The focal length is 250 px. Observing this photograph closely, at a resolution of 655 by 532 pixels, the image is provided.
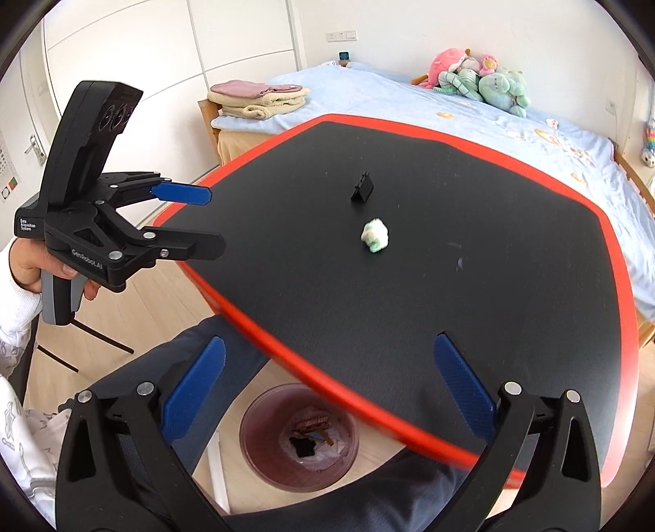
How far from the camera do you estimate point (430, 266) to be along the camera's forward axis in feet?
0.756

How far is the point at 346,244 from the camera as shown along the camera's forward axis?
0.260 metres

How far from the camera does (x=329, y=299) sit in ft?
0.719

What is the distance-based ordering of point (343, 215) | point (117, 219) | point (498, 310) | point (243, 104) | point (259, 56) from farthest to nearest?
point (259, 56)
point (243, 104)
point (343, 215)
point (498, 310)
point (117, 219)

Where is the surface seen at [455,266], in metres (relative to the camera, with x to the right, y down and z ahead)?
(0.127, 0.000, 0.227)

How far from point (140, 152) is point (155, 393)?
5.015 ft

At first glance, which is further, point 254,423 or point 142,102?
point 142,102

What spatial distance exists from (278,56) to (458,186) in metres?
1.884

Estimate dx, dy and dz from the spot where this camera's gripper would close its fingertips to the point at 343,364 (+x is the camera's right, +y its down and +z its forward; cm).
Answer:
(1.1, 3.8, 5.1)

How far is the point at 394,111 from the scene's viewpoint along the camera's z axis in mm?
750

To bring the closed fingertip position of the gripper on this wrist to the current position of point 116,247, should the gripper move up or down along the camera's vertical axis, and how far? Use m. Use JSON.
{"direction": "up", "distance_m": 0.045}

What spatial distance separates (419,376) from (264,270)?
17.4 cm

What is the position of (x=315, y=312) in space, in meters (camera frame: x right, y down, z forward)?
(-0.010, 0.040, 0.212)

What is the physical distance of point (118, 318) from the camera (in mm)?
802

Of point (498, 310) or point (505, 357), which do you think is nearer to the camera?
point (505, 357)

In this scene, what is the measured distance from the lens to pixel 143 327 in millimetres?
771

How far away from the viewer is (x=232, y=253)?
0.271 m

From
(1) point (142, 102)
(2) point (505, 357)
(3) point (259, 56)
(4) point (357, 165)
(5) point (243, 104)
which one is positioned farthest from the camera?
(3) point (259, 56)

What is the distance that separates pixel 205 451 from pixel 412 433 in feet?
2.108

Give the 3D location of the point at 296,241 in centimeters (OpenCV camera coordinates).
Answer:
(-3.4, -2.6, 27.1)

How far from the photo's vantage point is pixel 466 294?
0.205 metres

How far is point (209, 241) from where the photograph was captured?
139 millimetres

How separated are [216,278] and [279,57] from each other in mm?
1967

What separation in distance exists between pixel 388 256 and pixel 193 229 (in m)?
0.259

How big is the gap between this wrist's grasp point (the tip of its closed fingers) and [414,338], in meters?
0.091

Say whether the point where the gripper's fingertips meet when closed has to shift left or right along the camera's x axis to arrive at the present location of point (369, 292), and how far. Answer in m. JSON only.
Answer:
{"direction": "right", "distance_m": 0.036}
